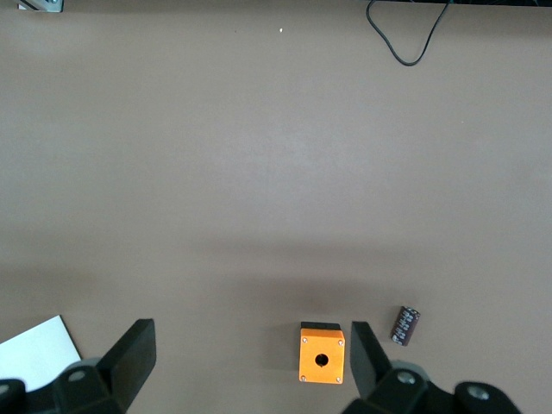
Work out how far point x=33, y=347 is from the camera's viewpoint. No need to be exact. About 22 inches.
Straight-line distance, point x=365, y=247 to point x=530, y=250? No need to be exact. About 11 inches.
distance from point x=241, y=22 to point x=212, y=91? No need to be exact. About 5 inches.
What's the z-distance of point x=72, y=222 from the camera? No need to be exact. About 24 inches.
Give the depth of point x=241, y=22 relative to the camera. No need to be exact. About 23 inches.
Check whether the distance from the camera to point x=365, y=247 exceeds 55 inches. No.
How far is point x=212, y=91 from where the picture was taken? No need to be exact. About 23 inches.
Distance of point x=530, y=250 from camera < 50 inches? Yes.
